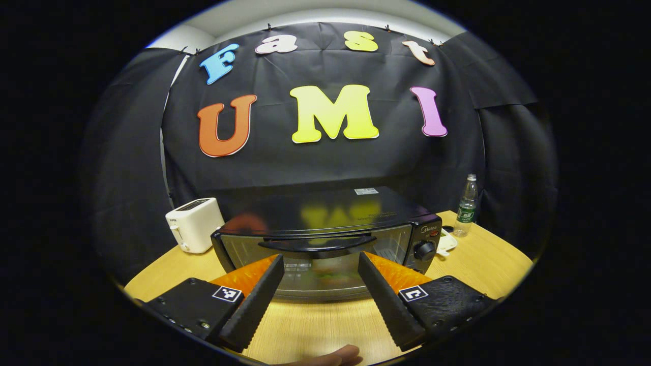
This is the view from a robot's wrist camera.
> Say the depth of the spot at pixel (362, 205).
257 mm
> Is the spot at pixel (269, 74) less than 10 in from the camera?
no
